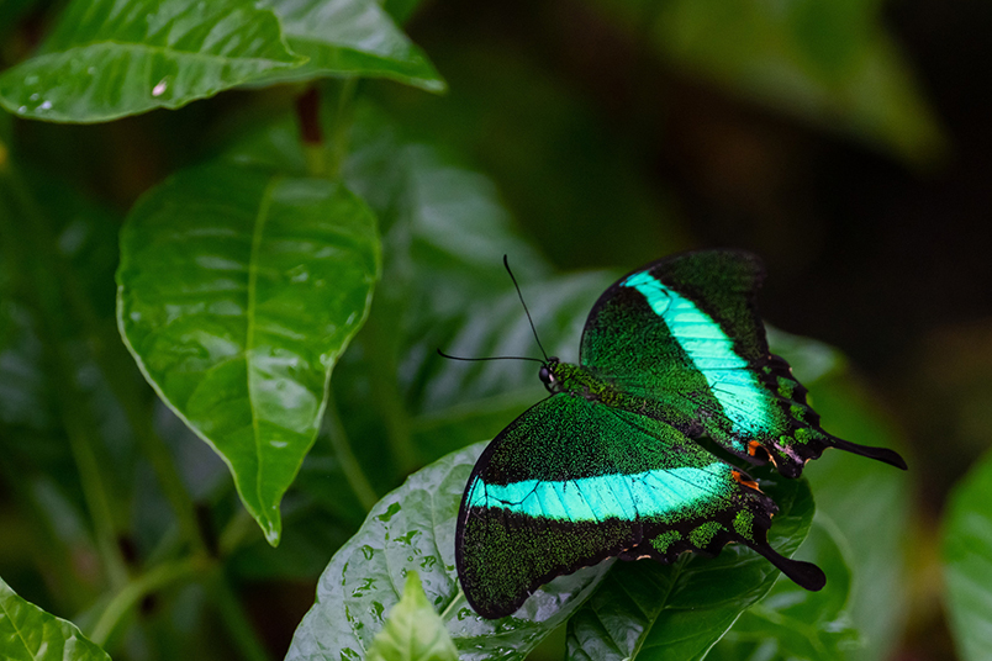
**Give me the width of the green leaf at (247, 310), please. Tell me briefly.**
roughly 51 mm

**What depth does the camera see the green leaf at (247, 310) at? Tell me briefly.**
The green leaf at (247, 310) sits about 301 mm away.

